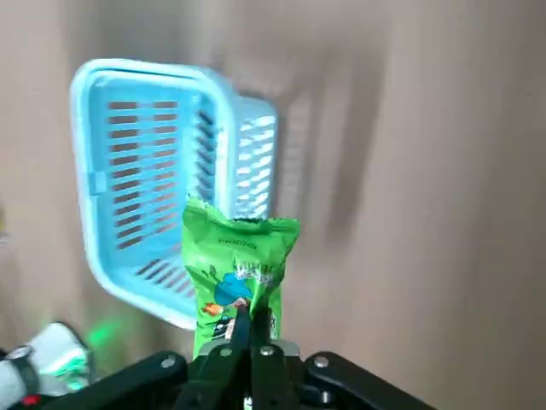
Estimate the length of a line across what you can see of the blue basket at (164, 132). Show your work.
Actual size: about 26.6 cm
Opposite edges: (78, 187), (268, 205)
Size in the image = sqrt((268 - 78)^2 + (205 - 187)^2) = 191 px
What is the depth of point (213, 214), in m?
0.155
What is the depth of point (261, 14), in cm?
45.8
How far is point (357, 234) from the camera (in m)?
0.491
